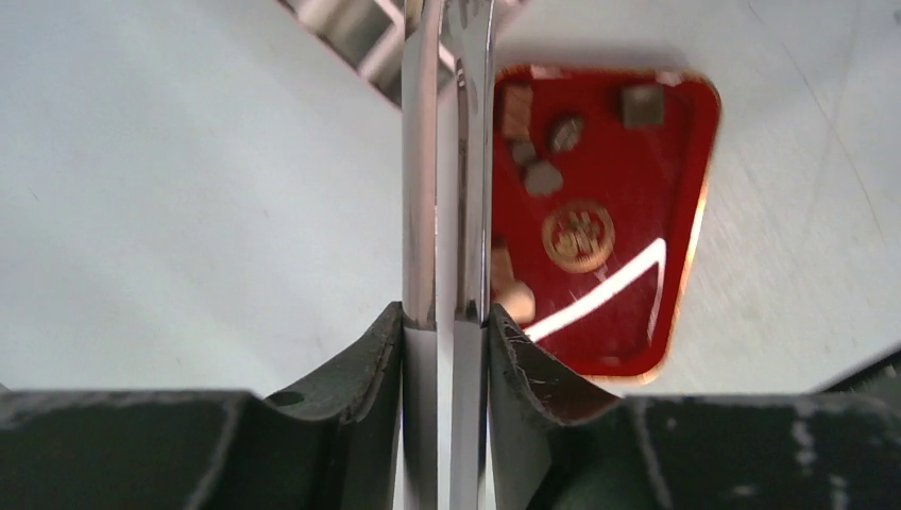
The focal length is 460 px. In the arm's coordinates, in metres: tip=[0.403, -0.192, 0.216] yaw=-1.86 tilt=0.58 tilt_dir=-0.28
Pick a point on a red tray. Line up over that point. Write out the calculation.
Red tray: pixel (624, 206)
Where the gripper would land: (446, 310)
Error right in the image: about 0.131 m
Error up in the image: about -0.007 m (as if seen from straight overhead; perspective puts the point's pixel above the landing spot)
Image right, in the arm's axes = (cos(yaw), sin(yaw)) = (cos(-1.86), sin(-1.86)) = (-0.285, -0.958)
Image up, in the arm's axes = (-sin(yaw), cos(yaw)) = (0.958, -0.285)
Move = error right * image right + error up * image up = 0.131 * (-0.285, -0.958) + (-0.007) * (0.958, -0.285) = (-0.044, -0.124) m
Goal = tip + move = (0.403, -0.192) + (-0.044, -0.124) = (0.359, -0.316) m
Distance to move = sqrt((-0.044)^2 + (-0.124)^2) = 0.132 m
Lined up already (within 0.02 m)? 0.132 >= 0.02, so no
